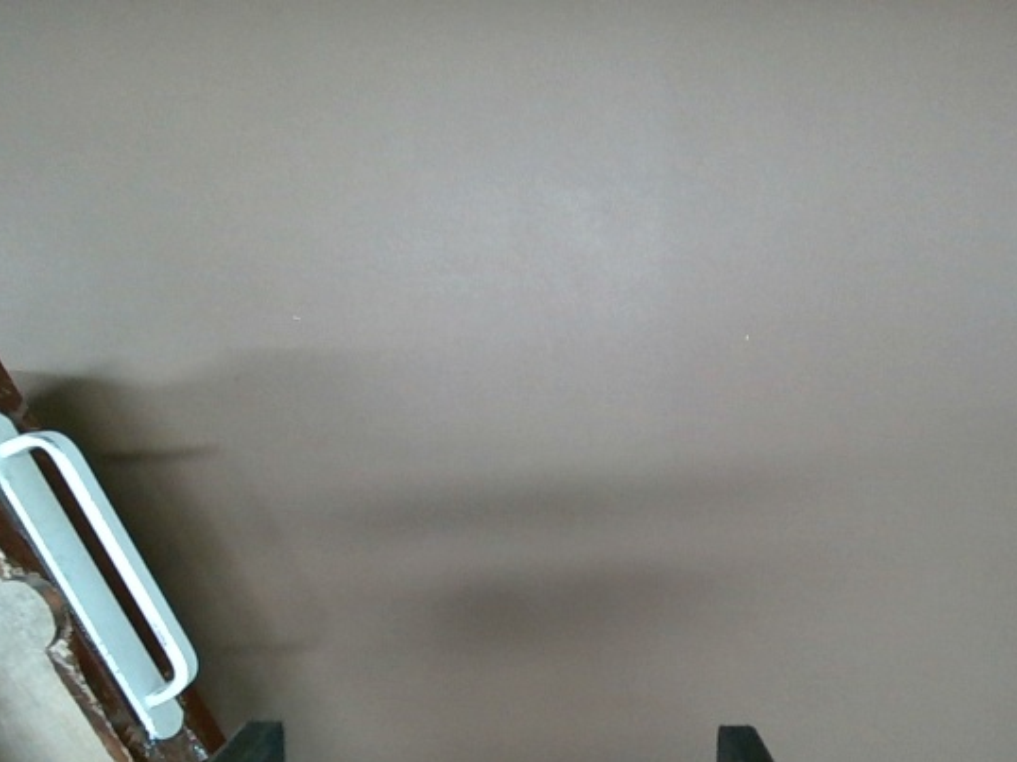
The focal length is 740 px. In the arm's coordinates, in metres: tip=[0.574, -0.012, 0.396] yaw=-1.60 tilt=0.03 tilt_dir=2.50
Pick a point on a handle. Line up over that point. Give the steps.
Handle: pixel (91, 566)
Going straight down, the gripper lands at: (539, 432)
Gap right in the image ≈ -0.262 m
Gap up in the image ≈ -0.056 m
Image right, in the arm's axes = (cos(yaw), sin(yaw)) = (cos(-1.60), sin(-1.60)) = (-0.029, -1.000)
Image up, in the arm's axes = (-sin(yaw), cos(yaw)) = (1.000, -0.029)
Move = gap right × image right + gap up × image up = -0.262 × (-0.029, -1.000) + (-0.056) × (1.000, -0.029) = (-0.048, 0.264) m
Goal = tip + move = (0.574, -0.012) + (-0.048, 0.264) = (0.526, 0.252) m
Distance to move = √((-0.048)² + 0.264²) = 0.268 m
Lined up to begin with (within 0.02 m)? 0.268 ≥ 0.02, so no
